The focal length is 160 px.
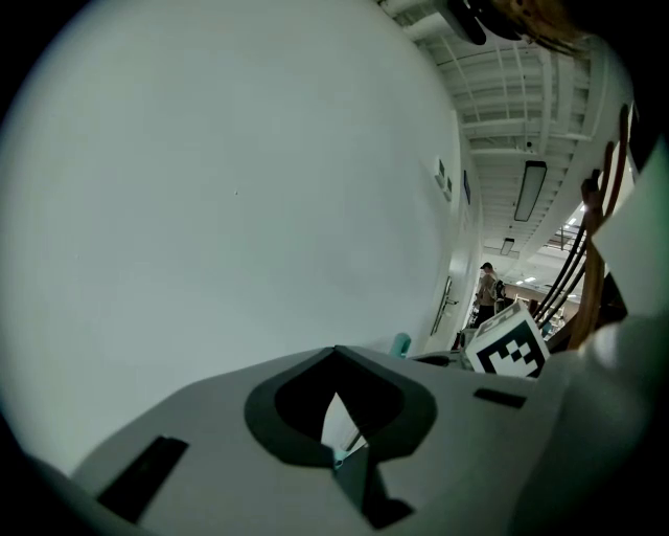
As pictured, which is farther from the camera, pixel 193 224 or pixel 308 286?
pixel 308 286

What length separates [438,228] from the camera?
0.523 m

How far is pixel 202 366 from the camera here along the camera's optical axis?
0.454ft

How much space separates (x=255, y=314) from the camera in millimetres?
176

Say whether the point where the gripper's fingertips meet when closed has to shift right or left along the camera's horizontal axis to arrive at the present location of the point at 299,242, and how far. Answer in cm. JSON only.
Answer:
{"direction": "left", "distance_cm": 5.3}

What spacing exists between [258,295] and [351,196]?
197mm

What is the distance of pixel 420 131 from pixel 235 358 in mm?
677

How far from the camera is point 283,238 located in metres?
0.182

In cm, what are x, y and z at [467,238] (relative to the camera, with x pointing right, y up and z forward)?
(106.0, 23.3, 102.5)

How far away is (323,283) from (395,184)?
26.0cm

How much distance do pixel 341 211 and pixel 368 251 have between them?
9.3 centimetres

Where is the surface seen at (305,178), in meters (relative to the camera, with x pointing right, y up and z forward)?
(-0.037, 0.114, 0.184)

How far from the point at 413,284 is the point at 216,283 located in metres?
0.473

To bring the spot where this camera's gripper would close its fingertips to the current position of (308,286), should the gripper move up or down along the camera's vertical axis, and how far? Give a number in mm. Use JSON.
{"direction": "up", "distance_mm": 27}

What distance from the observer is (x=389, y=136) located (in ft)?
0.881

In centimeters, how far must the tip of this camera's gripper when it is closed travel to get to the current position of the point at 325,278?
13.0

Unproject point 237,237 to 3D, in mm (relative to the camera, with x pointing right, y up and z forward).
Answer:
(-102, 32, 150)

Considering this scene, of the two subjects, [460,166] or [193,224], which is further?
[460,166]

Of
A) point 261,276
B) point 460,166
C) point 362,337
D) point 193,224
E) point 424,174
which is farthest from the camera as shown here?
point 460,166

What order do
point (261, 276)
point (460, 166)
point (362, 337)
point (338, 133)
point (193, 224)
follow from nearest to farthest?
point (193, 224) < point (261, 276) < point (338, 133) < point (362, 337) < point (460, 166)

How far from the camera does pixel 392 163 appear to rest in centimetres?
28.7

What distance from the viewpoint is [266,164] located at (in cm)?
15.1

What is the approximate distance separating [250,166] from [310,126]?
10.6 cm

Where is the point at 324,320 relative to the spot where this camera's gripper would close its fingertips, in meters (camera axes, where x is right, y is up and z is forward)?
(-0.024, -0.033, 0.137)

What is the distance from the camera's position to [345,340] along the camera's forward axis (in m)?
0.290

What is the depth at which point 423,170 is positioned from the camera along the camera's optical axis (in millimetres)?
382
